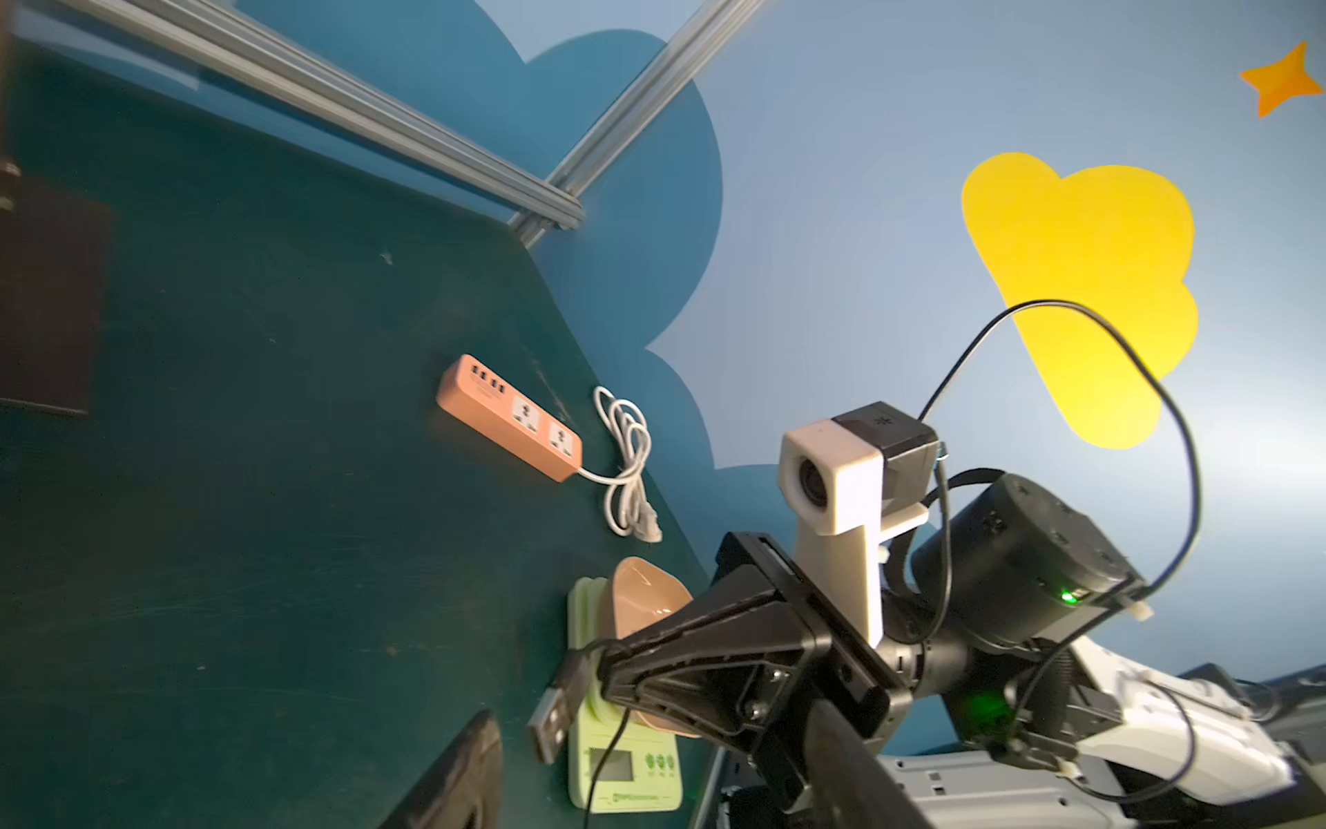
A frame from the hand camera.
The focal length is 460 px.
<question>The orange power strip at [476, 395] — how wide is it in reality in centimetres? Reply in plain English.</question>
<answer>It's about 5.2 cm across.</answer>
<question>What's the end-to-end length of the orange power strip at [476, 395] in centimetres? Reply in plain English.</question>
<answer>close to 15.3 cm</answer>
